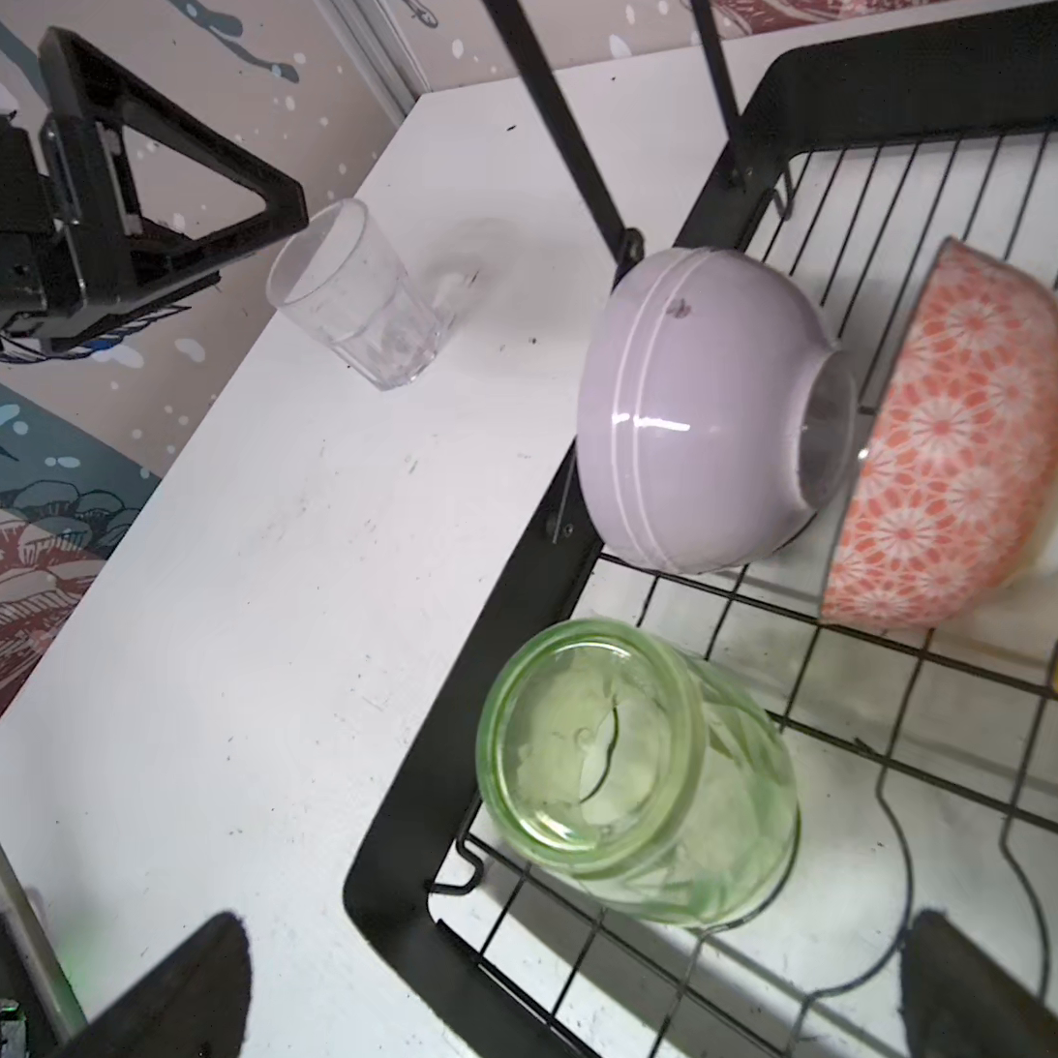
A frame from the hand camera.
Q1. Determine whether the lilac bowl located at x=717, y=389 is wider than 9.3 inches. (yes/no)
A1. No

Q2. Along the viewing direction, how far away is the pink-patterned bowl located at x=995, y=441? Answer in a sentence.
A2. The z-distance from the camera to the pink-patterned bowl located at x=995, y=441 is 6.2 inches.

